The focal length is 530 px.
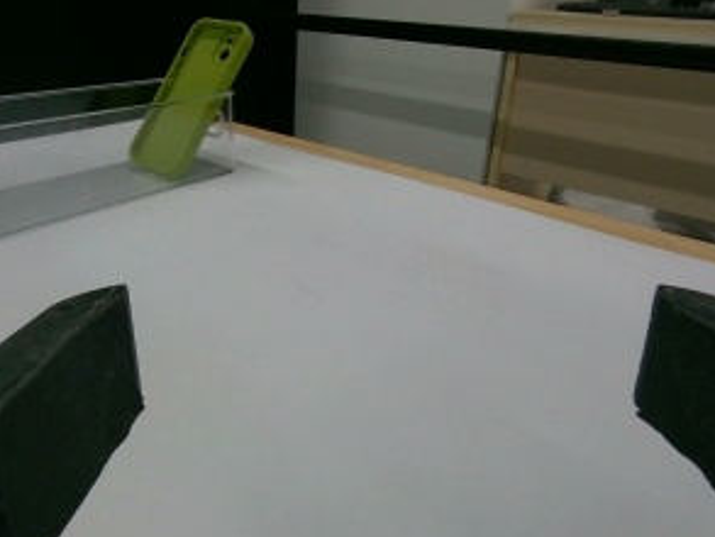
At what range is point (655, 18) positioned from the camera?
1348 mm

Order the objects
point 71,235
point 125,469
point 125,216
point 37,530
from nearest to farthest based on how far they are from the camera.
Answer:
point 37,530, point 125,469, point 71,235, point 125,216

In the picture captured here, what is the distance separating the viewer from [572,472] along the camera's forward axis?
0.203 m

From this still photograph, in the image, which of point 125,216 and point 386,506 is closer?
point 386,506

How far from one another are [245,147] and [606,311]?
407mm

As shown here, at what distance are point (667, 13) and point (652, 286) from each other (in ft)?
4.571

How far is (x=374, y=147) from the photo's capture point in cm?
177.8

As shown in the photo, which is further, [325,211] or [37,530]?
[325,211]

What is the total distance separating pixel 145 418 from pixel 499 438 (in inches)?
5.70

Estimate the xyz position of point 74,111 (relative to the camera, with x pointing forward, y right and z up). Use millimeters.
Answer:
(442, -242, 135)

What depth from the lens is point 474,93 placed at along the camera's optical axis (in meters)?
1.512

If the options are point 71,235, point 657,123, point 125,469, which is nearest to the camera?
point 125,469

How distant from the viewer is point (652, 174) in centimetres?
135.9

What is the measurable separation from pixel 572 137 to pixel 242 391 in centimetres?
142.1

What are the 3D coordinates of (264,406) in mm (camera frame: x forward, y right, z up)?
(223, -40, -59)

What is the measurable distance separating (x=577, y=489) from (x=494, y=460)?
0.099ft

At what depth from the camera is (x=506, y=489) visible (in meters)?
0.194

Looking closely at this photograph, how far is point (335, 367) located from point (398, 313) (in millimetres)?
61

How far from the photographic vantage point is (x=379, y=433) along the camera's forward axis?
0.704 feet

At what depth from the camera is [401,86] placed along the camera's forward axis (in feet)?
5.380

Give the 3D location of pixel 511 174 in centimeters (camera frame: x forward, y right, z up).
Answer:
(158.8, 45.4, 27.8)

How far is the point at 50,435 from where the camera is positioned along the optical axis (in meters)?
0.066

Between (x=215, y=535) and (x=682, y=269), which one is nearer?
(x=215, y=535)
